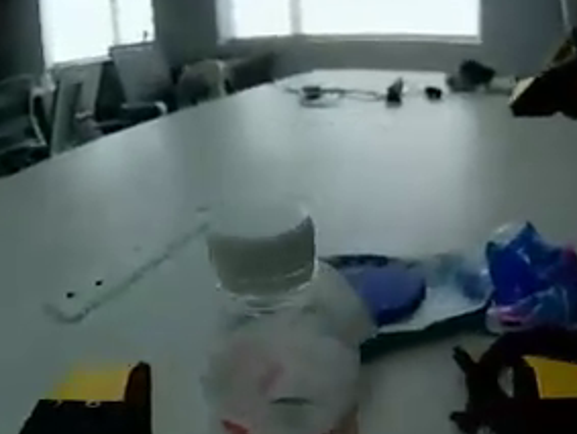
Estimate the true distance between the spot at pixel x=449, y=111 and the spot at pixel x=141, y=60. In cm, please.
Around 185.4 centimetres.
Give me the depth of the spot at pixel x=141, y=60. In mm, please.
Its depth is about 2253 millimetres.
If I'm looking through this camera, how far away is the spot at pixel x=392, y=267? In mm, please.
I'd say 401 millimetres.
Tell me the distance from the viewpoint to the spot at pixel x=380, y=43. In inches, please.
I'd estimate 93.1 inches.
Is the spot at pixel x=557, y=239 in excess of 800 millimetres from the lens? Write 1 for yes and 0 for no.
0
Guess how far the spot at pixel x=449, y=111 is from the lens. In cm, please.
Somewhere near 104.3 centimetres.
